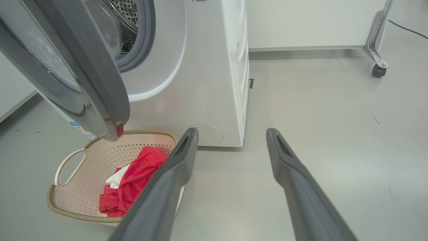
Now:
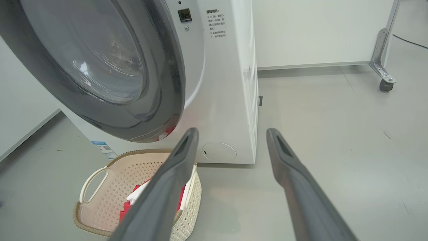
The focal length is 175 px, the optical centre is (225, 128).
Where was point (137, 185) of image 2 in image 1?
[119, 167]
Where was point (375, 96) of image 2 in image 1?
[367, 81]
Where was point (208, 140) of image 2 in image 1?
[193, 121]
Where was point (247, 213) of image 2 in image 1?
[232, 196]
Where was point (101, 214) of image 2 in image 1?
[79, 197]
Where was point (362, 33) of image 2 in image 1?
[359, 14]
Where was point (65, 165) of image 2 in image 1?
[45, 148]
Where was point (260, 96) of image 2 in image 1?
[251, 78]
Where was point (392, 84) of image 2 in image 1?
[384, 69]
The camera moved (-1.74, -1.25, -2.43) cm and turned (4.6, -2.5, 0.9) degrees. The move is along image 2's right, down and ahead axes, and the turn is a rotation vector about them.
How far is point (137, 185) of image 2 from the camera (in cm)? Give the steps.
Same point in image 1: (119, 167)
Lens distortion: small
Corrected for the turn = (119, 167) rotated by (-4.6, 2.5, -0.9) degrees = (128, 182)
Parallax in x = 128 - 137 = -9 px, too small to triangulate
Depth by eye: about 57.7 cm
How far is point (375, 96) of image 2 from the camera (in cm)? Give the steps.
Same point in image 1: (367, 81)
Lens distortion: too large to triangulate
Depth by eye: about 75.3 cm
